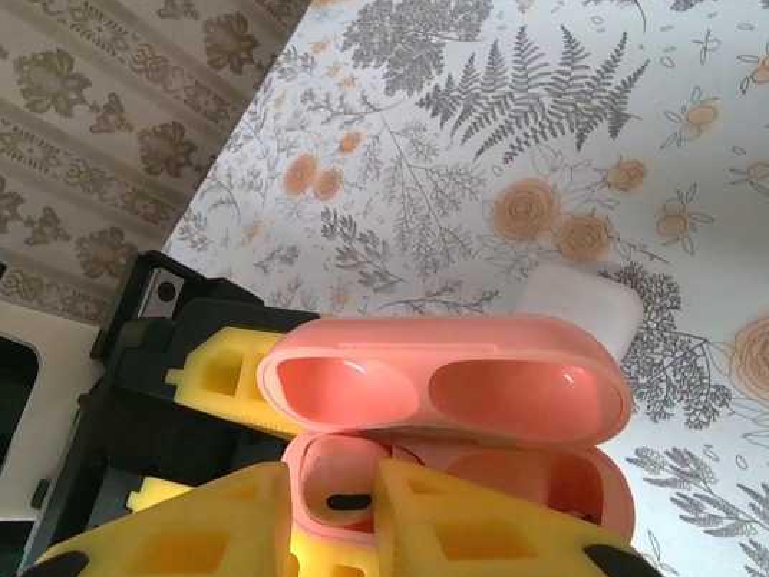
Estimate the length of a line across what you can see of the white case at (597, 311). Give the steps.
True size ≈ 6.1 cm
Endpoints: (528, 276), (635, 331)
Apparent size = √((635 - 528)² + (331 - 276)²) = 120 px
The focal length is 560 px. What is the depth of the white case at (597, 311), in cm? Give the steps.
Depth = focal length × true size / apparent size = 560 × 6.1 / 120 = 28.5 cm
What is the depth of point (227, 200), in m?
0.556
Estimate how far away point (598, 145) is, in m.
0.316
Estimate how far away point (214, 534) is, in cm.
7.1
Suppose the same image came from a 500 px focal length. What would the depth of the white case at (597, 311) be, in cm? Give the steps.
Depth = focal length × true size / apparent size = 500 × 6.1 / 120 = 25.4 cm
